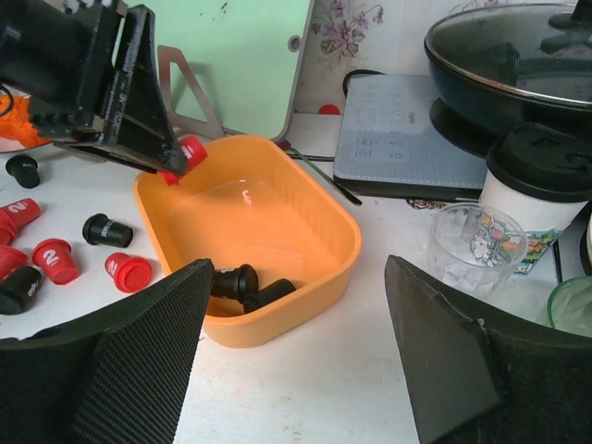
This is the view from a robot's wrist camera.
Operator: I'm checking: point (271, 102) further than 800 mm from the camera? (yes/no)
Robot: no
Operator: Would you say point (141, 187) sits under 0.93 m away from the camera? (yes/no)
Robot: yes
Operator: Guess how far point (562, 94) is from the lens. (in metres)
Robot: approx. 0.306 m
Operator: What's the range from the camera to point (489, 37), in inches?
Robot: approx. 18.1 in
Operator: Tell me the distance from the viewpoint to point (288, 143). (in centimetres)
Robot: approx. 53.1 cm
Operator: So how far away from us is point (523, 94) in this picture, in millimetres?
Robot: approx. 315 mm
